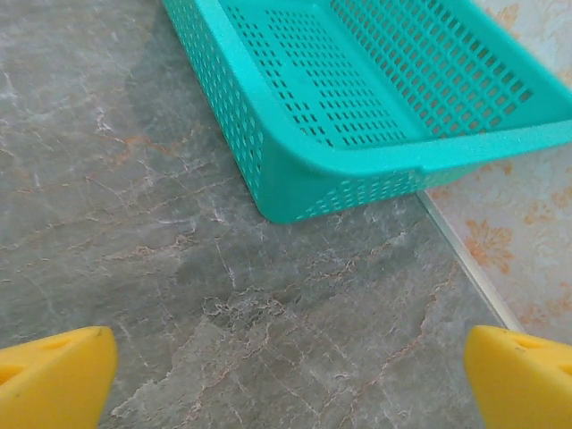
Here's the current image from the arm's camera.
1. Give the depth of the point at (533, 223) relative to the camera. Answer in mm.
Approx. 296 mm.
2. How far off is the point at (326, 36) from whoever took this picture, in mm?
Approx. 404 mm.
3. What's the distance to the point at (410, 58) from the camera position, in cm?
Approx. 34.9 cm.
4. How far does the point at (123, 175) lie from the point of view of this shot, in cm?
Approx. 22.0 cm.
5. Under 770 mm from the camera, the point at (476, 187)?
Yes.
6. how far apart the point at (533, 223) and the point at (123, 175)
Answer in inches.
Approx. 12.7 in.
